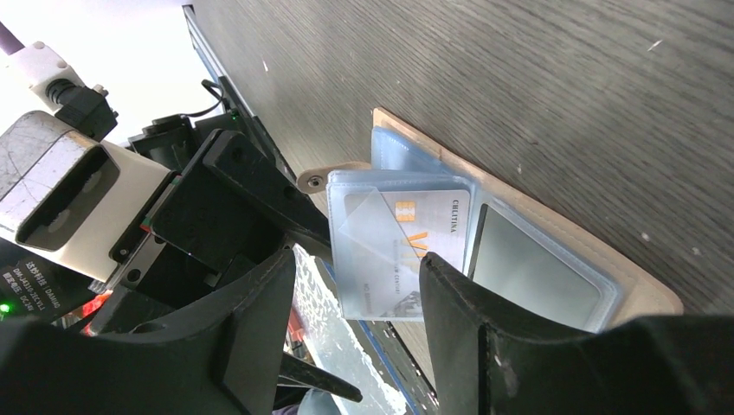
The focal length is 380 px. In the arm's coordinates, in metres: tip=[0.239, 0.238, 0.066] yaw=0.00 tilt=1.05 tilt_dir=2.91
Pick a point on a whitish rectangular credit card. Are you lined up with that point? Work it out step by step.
Whitish rectangular credit card: pixel (424, 229)
Where the gripper would land if lowered vertically: (408, 234)
Error right in the picture ≈ 0.002 m
Error up in the picture ≈ 0.001 m
Picture right, in the arm's axes = (cos(yaw), sin(yaw)) = (cos(0.00), sin(0.00)) = (1.000, 0.000)
Picture up, in the arm's axes = (-sin(yaw), cos(yaw)) = (0.000, 1.000)
Move = error right × picture right + error up × picture up = 0.002 × (1.000, 0.000) + 0.001 × (0.000, 1.000) = (0.002, 0.001) m
Goal = tip + move = (0.239, 0.238) + (0.002, 0.001) = (0.241, 0.239) m
Length of the move = √(0.002² + 0.001²) = 0.002 m
Lined up (within 0.02 m)? 0.002 < 0.02, so yes
